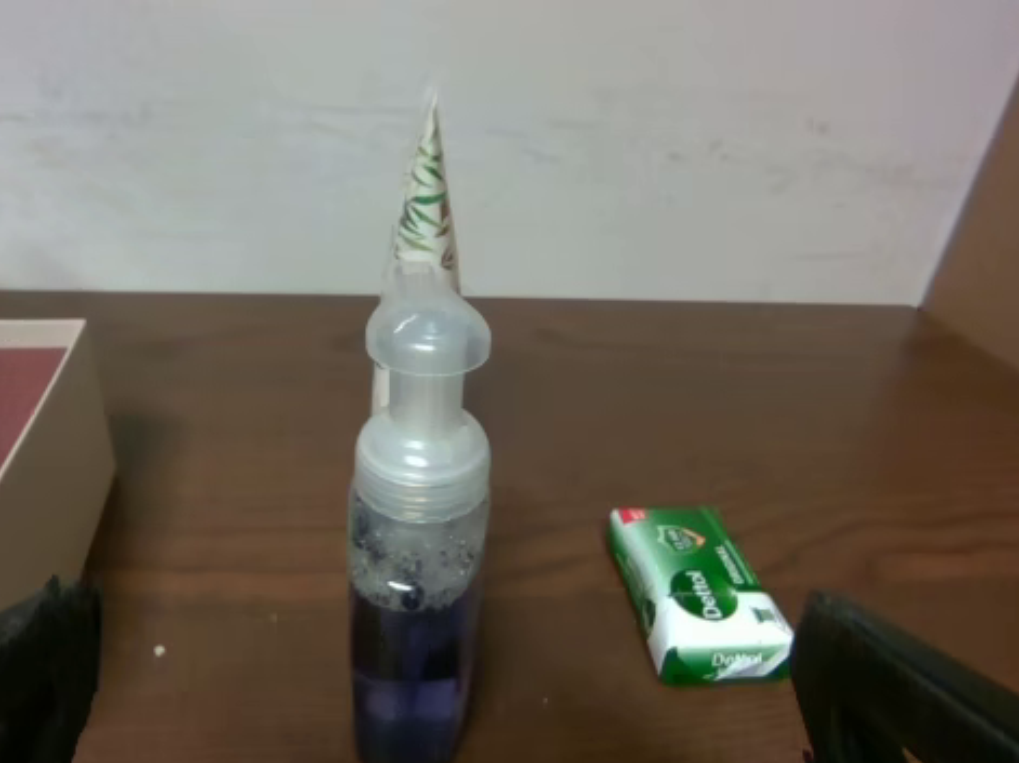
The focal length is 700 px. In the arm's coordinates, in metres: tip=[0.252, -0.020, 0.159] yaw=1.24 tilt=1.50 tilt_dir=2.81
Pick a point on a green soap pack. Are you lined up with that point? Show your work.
Green soap pack: at (717, 630)
Where the gripper would land, going straight down: below the picture
Gap right in the picture ≈ 0.113 m
Gap up in the picture ≈ 0.134 m
Picture right, in the arm's axes = (cos(yaw), sin(yaw)) = (cos(1.24), sin(1.24)) = (0.325, 0.946)
Picture up, in the arm's axes = (-sin(yaw), cos(yaw)) = (-0.946, 0.325)
Move = gap right * picture right + gap up * picture up = 0.113 * (0.325, 0.946) + 0.134 * (-0.946, 0.325) = (-0.090, 0.150) m
New position = tip + move = (0.252, -0.020) + (-0.090, 0.150) = (0.162, 0.130) m
Distance to move = sqrt((-0.090)^2 + 0.150^2) = 0.175 m
Lined up (within 0.02 m)? 0.175 >= 0.02, so no
